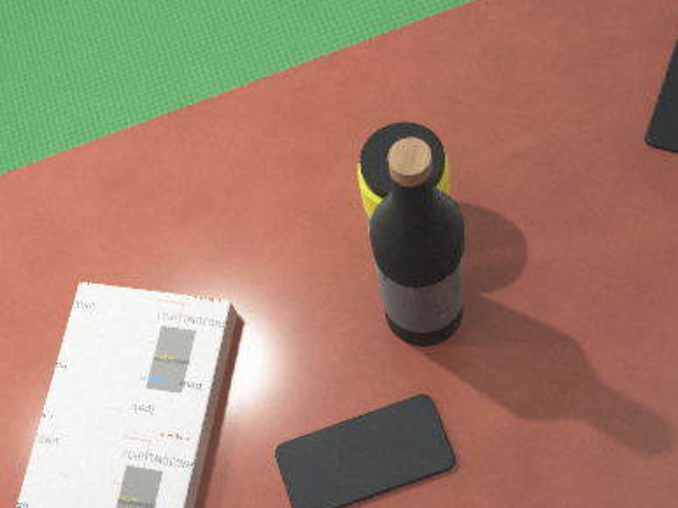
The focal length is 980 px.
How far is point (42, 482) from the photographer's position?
2.981ft

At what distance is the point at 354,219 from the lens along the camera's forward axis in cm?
102.4

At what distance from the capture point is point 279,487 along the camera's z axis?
91.7cm

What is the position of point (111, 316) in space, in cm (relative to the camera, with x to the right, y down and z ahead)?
(-22.9, 6.2, 97.2)

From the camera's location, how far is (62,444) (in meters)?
0.922

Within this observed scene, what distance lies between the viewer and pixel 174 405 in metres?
0.926

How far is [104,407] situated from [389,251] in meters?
0.340

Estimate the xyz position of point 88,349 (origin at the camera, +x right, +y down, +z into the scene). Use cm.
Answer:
(-24.9, 9.5, 96.0)

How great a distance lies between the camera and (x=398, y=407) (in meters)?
0.928

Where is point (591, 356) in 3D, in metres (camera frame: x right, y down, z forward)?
(0.234, 0.096, 0.937)

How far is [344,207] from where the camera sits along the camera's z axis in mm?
1031

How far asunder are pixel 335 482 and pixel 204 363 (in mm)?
170

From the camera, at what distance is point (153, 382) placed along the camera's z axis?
938mm

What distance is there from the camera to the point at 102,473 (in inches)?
35.66
